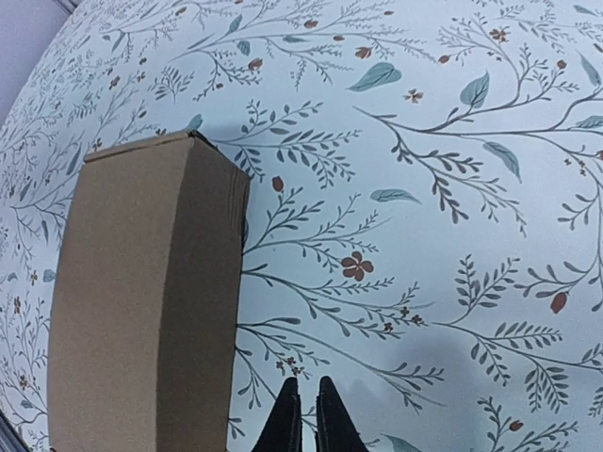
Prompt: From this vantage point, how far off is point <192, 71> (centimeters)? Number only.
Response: 23.2

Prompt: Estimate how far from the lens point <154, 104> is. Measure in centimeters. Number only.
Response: 23.3

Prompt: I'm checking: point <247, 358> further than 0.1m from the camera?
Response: yep

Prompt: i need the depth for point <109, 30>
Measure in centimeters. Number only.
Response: 33.4

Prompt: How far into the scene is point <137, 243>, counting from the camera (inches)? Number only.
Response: 5.0

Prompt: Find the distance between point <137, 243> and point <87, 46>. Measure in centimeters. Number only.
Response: 42.3

